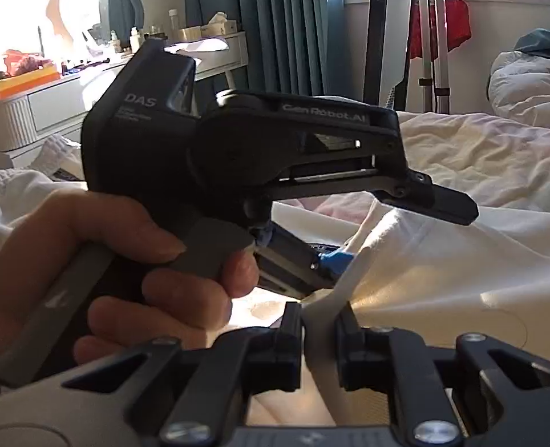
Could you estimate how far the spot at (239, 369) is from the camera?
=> Approx. 7.9cm.
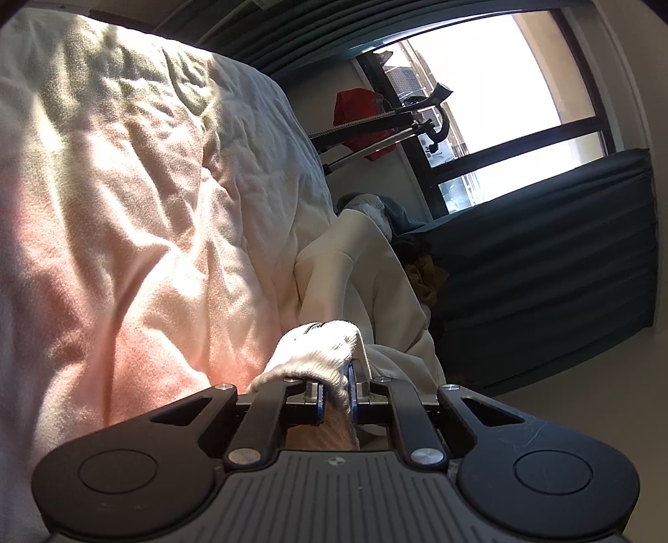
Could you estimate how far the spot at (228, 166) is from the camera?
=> Approx. 28.5cm.
